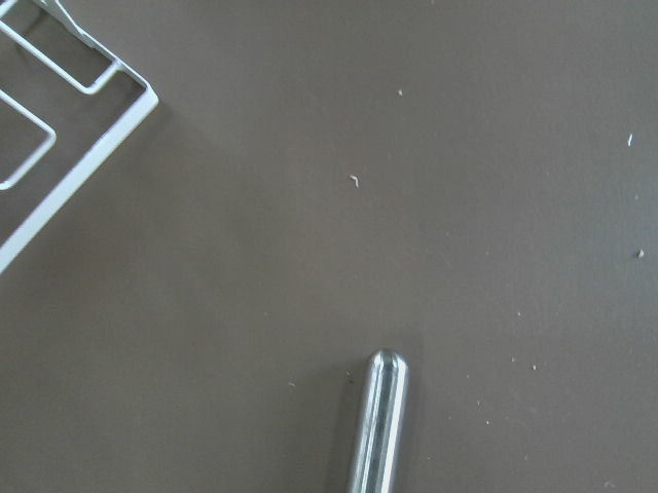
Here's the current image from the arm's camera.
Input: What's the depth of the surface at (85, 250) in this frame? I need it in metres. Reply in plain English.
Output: The z-distance from the camera to the surface at (85, 250) is 0.273 m.
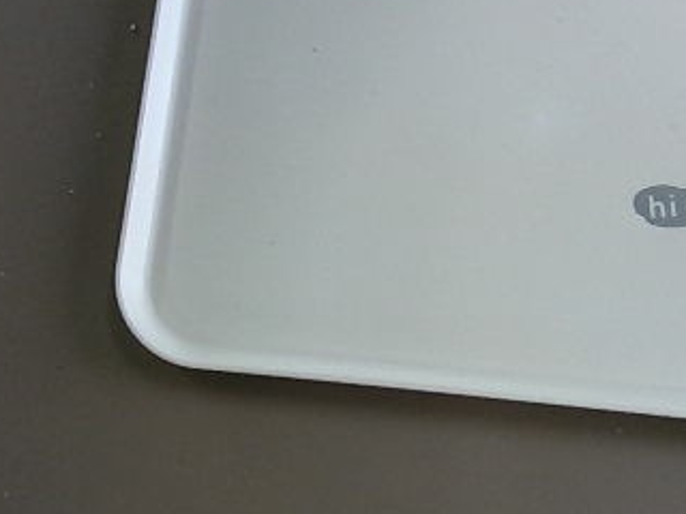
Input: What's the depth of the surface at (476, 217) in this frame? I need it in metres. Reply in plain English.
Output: The z-distance from the camera to the surface at (476, 217) is 0.375 m.
